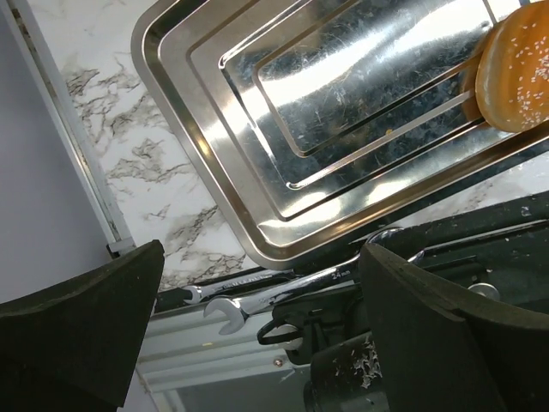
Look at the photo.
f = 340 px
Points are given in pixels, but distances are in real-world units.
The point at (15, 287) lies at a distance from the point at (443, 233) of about 38.4 cm.
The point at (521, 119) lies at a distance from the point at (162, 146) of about 29.0 cm.
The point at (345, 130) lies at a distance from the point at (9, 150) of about 32.0 cm.
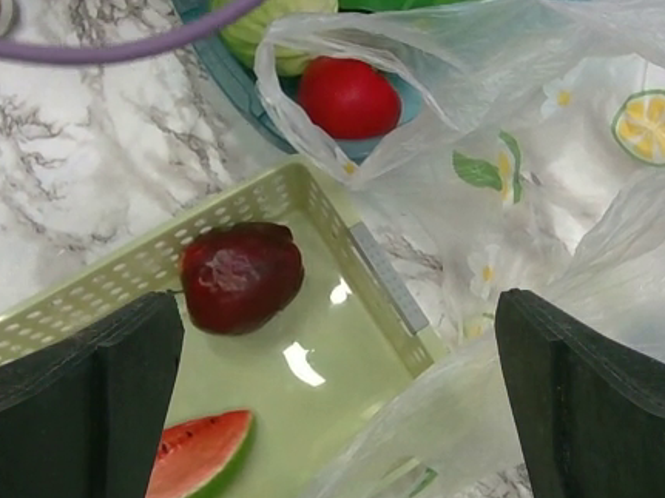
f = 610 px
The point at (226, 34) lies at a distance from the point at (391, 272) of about 21.3 cm.
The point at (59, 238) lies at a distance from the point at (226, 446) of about 20.9 cm.
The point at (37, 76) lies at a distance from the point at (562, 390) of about 53.0 cm.
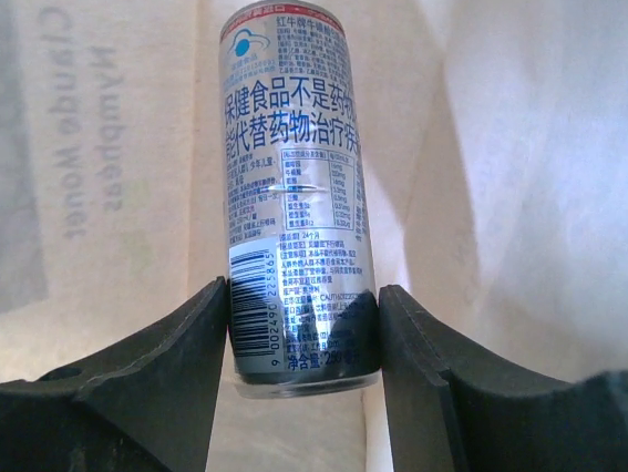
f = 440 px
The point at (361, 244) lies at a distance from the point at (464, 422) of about 8.7 cm.
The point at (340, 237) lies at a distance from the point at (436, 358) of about 6.1 cm.
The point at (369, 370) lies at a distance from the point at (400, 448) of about 2.3 cm.
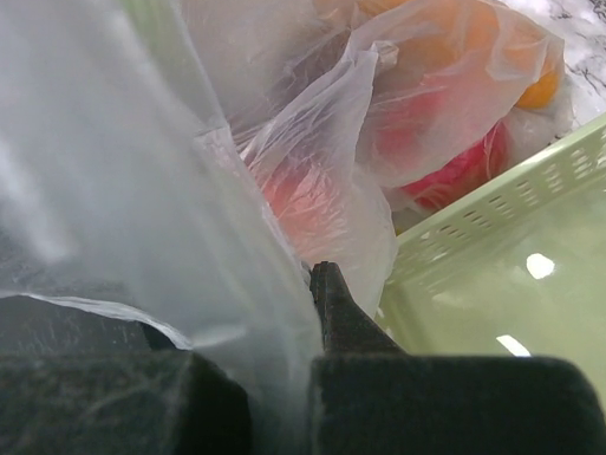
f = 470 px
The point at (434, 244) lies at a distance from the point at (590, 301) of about 9.8 cm.
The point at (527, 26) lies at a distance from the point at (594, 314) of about 17.6 cm.
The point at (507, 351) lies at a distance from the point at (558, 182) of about 11.1 cm.
